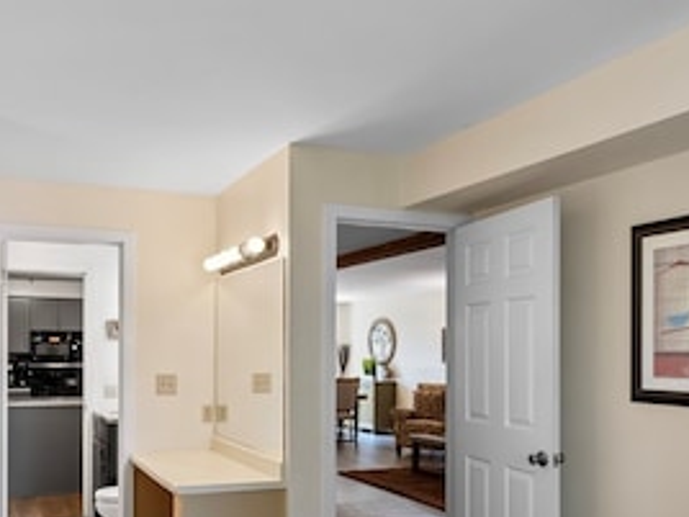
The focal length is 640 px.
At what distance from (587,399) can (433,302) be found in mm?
7274

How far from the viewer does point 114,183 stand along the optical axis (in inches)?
144

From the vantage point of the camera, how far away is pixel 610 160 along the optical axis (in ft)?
9.48

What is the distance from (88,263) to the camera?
17.1ft

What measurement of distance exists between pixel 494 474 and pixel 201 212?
2.26 m

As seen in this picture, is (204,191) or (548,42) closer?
(548,42)

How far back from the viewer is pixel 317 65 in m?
2.38

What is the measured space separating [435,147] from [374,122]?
493 mm

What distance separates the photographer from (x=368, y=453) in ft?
29.9

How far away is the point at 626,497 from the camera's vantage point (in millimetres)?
2852

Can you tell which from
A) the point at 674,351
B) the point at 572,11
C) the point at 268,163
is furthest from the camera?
the point at 268,163

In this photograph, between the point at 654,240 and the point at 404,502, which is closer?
the point at 654,240

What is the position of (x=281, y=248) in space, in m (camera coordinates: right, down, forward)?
(-0.34, -0.03, 3.19)

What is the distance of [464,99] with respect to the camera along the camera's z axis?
281cm

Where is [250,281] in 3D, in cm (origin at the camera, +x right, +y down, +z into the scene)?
(-54, 14, 350)

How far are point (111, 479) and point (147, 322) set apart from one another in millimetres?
1912

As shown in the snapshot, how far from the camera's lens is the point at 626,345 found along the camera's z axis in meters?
2.94

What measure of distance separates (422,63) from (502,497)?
2.00 m

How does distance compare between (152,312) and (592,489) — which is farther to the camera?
(152,312)

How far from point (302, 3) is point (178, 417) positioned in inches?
104

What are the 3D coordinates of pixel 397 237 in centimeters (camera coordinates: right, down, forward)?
(36, -13, 560)

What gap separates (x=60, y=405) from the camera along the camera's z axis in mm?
5395

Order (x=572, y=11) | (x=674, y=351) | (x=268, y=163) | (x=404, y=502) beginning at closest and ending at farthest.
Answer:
(x=572, y=11) < (x=674, y=351) < (x=268, y=163) < (x=404, y=502)
